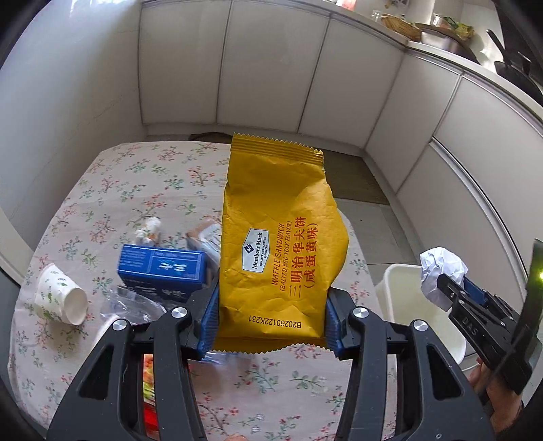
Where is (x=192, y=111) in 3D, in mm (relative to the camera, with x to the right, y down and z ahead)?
(-368, -522, 835)

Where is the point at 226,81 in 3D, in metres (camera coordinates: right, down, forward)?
(-0.194, -0.607, 0.739)

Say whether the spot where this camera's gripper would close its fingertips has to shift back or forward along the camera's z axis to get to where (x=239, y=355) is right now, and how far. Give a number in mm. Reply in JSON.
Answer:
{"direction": "forward", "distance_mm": 76}

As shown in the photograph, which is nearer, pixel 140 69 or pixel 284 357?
pixel 284 357

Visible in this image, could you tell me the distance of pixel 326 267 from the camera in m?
0.098

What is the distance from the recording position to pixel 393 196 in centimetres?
85.6

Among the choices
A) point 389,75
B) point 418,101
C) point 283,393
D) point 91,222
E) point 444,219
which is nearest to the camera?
point 283,393

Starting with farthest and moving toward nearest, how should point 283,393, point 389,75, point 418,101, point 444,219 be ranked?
point 389,75, point 418,101, point 444,219, point 283,393

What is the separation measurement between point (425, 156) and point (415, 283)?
0.543 meters

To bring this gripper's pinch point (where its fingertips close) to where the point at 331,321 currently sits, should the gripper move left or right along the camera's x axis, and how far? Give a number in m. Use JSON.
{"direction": "right", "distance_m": 0.026}

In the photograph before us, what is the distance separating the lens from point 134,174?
347 millimetres

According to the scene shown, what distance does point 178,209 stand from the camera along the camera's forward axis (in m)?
0.318

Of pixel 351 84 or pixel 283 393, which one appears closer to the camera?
pixel 283 393

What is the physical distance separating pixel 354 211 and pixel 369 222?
7.8cm

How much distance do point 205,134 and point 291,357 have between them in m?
1.020

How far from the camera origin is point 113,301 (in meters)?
0.174

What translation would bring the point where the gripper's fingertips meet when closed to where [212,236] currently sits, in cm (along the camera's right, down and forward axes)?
(-7.6, -1.7, 13.4)

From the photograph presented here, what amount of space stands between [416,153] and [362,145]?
0.412 m

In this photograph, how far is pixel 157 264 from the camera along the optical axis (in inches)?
8.02

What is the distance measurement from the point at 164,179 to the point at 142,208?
0.243 ft

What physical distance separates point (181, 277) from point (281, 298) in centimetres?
14.8

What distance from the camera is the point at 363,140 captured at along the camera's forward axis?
101.3 centimetres

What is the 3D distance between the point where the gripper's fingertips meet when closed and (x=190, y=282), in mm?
115

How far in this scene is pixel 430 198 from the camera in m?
0.601

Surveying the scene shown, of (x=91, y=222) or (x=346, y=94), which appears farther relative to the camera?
(x=346, y=94)

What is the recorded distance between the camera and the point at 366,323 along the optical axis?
69mm

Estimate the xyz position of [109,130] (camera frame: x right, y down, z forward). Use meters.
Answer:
(-0.623, -0.353, 0.568)
